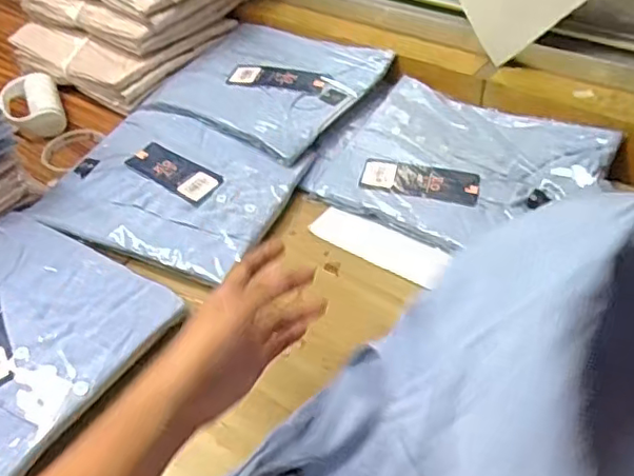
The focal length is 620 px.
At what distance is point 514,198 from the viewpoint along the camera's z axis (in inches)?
24.67

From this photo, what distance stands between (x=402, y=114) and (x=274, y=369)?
0.35m

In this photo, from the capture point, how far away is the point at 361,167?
2.187 feet

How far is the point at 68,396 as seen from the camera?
488 mm

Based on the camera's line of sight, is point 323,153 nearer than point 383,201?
No

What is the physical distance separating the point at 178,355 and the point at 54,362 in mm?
194

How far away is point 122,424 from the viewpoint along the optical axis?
35.2 cm

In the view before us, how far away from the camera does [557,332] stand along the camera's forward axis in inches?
9.20

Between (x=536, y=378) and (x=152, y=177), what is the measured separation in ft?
1.74

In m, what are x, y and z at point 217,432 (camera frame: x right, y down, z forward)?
(-0.080, 0.156, 0.500)

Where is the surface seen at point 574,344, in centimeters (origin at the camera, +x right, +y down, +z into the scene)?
(9.7, 4.0, 23.4)

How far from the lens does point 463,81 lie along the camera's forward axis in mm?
731

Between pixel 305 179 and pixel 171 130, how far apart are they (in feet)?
0.59

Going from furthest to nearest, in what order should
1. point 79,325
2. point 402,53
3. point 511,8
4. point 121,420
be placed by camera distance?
point 402,53 → point 511,8 → point 79,325 → point 121,420

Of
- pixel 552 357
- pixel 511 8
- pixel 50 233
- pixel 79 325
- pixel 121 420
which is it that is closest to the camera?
pixel 552 357

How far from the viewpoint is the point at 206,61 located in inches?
32.48

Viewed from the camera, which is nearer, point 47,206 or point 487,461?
point 487,461

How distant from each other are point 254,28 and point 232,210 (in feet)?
1.16

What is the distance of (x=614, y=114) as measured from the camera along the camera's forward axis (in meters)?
0.64

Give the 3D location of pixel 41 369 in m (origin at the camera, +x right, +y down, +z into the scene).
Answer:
(-0.224, 0.107, 0.506)

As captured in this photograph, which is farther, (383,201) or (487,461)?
(383,201)

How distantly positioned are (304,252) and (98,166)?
0.873 ft

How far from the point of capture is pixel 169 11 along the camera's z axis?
2.538ft
